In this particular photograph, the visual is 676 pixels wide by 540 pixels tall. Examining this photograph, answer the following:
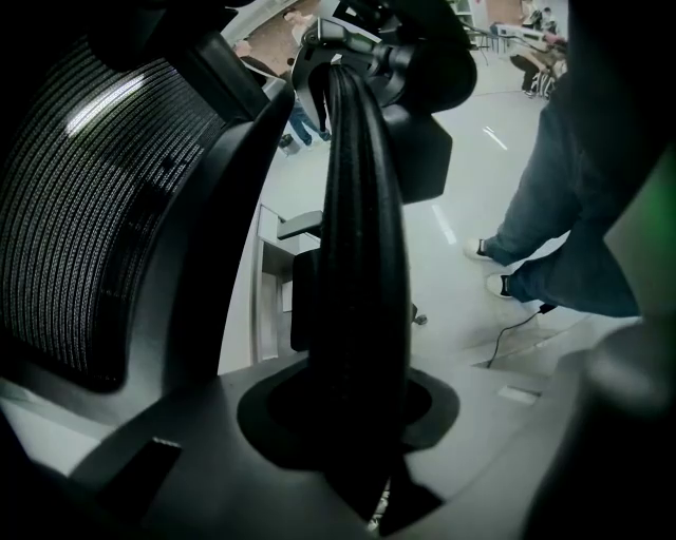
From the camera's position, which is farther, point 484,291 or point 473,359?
point 484,291

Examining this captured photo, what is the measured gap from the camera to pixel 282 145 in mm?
2200

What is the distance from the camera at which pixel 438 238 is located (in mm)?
983

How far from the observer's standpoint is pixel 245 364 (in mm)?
531

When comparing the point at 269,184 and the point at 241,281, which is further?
the point at 269,184

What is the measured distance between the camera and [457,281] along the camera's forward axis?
872mm

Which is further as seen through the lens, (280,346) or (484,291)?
(280,346)

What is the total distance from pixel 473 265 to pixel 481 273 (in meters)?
0.07

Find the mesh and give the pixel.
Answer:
[86,211]

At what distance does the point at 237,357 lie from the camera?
529 millimetres

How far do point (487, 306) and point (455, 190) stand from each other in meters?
0.86

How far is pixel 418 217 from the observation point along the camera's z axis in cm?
108.1

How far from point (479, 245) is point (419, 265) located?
1.376 feet

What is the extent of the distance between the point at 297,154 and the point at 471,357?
3.13m

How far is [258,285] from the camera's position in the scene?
0.71 m

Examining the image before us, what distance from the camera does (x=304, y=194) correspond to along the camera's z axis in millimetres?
1767

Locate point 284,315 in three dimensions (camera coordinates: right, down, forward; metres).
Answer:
(-0.386, 0.322, 1.051)

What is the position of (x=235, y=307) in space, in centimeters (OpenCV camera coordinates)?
(-44.2, 15.9, 59.1)
